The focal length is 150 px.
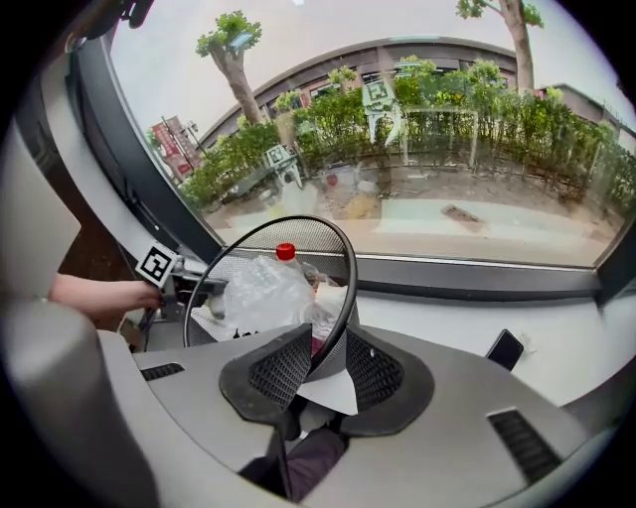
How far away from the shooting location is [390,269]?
29.9cm

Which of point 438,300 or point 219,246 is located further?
point 219,246

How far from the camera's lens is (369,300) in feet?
1.042

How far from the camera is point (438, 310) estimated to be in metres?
0.253

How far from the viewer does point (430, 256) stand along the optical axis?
0.282 meters

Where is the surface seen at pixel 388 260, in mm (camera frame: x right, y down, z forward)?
(143, 18, 313)

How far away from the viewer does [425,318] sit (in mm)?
253

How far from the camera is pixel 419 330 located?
0.245 metres

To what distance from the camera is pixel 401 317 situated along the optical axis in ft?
0.898

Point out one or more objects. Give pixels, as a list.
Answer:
- bin (343,288)

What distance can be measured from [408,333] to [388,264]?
0.149 metres

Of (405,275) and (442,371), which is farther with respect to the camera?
(405,275)

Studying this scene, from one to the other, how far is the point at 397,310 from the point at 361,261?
131mm

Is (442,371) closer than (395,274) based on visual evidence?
Yes

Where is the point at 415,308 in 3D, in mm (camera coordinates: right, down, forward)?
(194, 117, 273)

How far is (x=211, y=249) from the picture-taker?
1.874 feet

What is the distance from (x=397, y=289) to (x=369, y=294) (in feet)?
0.209

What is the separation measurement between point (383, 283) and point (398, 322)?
0.089 meters
